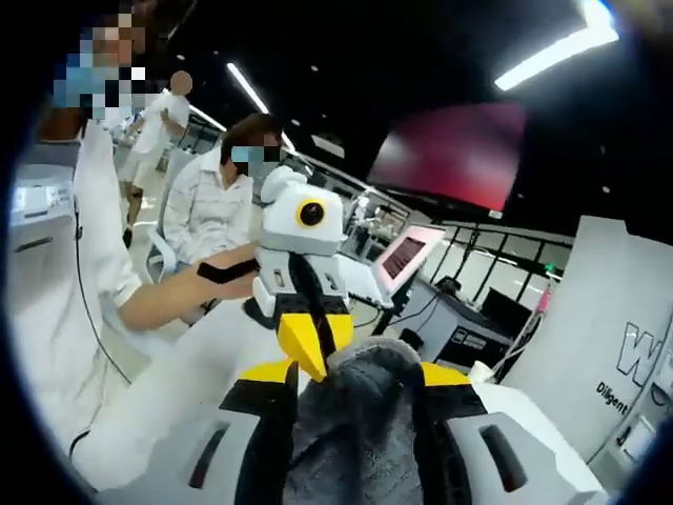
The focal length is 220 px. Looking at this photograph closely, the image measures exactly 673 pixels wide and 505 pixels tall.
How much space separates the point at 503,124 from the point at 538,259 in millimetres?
3732

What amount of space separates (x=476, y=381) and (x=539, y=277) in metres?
3.446

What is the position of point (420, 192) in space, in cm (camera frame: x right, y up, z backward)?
(19.5, 19.9, -58.3)

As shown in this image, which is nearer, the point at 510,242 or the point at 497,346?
the point at 497,346

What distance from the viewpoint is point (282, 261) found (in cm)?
19.4

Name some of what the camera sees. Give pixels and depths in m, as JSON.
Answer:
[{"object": "fuzzy grey towel", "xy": [354, 421], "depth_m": 0.094}, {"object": "monitor", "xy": [404, 258], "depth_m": 0.637}]

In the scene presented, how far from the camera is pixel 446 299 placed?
239.2 centimetres

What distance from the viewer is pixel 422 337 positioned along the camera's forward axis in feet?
7.411

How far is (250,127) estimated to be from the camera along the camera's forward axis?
1.995ft

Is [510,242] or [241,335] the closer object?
[241,335]

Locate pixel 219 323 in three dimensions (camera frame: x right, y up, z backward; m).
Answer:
(-0.251, -0.116, -0.360)

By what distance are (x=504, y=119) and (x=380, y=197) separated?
19.881ft

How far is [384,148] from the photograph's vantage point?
2.634 ft

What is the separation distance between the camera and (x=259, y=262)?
0.185m

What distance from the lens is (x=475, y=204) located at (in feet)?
1.383

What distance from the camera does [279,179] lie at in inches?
7.93

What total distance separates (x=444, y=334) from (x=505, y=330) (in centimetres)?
114.1
